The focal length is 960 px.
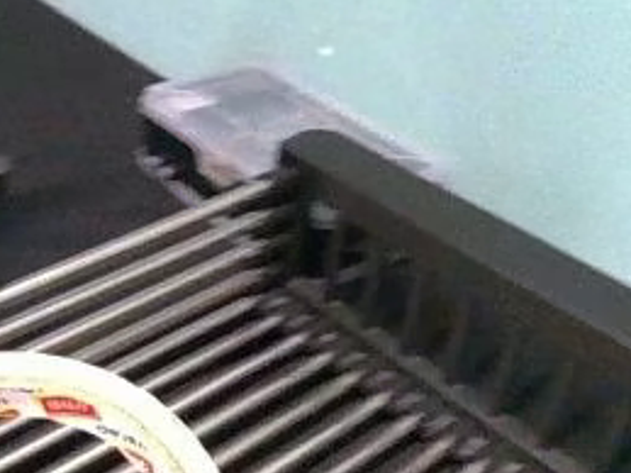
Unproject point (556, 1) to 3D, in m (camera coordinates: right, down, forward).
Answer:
(0.104, -0.103, 0.435)

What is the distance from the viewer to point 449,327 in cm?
42.2

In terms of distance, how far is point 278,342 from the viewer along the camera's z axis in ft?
1.41

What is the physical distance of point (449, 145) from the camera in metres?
0.51

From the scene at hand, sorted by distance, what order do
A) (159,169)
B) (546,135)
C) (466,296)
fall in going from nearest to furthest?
(466,296) → (546,135) → (159,169)

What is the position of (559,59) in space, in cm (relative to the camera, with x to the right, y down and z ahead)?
(10.7, -7.9, 44.5)

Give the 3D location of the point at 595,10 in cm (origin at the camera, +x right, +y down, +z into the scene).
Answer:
(11.7, -9.6, 42.3)

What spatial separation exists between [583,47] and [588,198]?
0.228 feet

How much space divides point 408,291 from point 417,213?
5.4 centimetres

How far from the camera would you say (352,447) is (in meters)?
0.40

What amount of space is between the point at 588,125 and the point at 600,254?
6.1 cm

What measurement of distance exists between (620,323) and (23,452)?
0.22m

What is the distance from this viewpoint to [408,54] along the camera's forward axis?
0.51 meters

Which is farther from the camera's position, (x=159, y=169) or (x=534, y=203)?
(x=159, y=169)

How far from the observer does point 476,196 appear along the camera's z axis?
50.8cm

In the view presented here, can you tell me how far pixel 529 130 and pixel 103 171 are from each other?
9.71 inches

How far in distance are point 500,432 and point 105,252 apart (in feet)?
0.56

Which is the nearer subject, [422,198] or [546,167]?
[422,198]

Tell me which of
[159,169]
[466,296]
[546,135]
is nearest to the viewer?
[466,296]

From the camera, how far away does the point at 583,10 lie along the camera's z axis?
0.43 meters

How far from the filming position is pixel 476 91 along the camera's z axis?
0.49 meters

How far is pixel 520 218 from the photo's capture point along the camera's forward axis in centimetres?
49.2

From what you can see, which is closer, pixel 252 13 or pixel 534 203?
pixel 534 203
